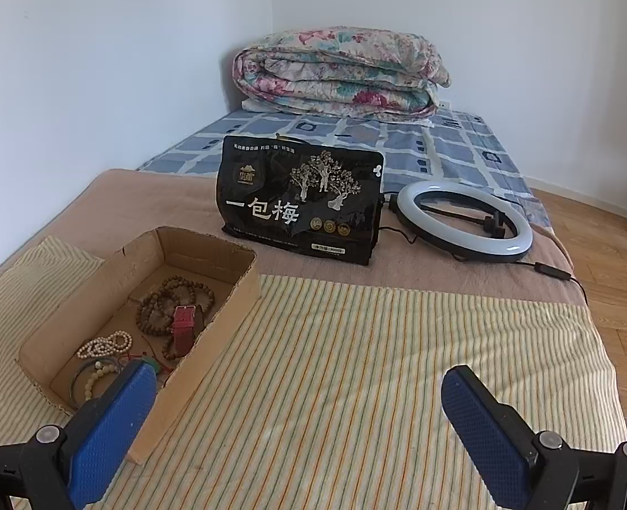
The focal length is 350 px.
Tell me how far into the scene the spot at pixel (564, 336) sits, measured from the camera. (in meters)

That's 0.357 meters.

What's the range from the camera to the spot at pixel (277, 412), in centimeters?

29.5 centimeters, roughly.

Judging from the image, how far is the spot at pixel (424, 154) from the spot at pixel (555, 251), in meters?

It comes to 0.479 meters.

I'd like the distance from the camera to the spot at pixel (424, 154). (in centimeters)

The camera is 89.2 centimeters from the spot at pixel (424, 154).

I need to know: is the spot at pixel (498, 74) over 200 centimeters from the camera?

nope

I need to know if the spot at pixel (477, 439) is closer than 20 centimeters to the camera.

yep

